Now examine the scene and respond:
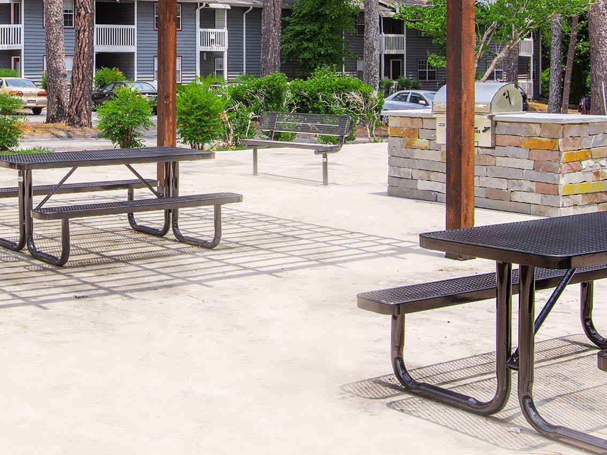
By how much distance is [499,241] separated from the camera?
464 centimetres

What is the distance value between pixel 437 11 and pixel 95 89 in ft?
40.8

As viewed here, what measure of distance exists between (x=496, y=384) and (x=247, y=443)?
125 centimetres

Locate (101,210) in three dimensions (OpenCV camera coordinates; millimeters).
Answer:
(-1522, -128, 7962)

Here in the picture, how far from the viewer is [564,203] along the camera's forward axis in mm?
10566

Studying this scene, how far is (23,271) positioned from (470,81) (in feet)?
12.7

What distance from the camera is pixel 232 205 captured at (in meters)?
12.0

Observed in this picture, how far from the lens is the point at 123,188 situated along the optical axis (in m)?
9.88

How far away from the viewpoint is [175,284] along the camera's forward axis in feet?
25.3

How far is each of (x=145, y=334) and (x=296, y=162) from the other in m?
10.9

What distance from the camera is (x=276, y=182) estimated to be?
1417cm

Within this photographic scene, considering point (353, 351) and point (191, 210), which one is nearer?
point (353, 351)

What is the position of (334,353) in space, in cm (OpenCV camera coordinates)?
(17, 70, 594)

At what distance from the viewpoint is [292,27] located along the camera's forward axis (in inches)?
1768

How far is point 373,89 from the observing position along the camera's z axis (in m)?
25.3

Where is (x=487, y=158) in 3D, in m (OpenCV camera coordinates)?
(1.93, -0.73, 11.21)

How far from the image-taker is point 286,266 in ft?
27.5

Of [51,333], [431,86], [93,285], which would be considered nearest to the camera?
[51,333]

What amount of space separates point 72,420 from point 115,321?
73.1 inches

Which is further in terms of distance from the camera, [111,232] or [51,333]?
[111,232]

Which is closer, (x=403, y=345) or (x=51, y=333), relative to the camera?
(x=403, y=345)

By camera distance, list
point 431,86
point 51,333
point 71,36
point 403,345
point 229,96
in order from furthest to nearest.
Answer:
point 431,86 → point 71,36 → point 229,96 → point 51,333 → point 403,345

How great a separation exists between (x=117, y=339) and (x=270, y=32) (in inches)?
1043
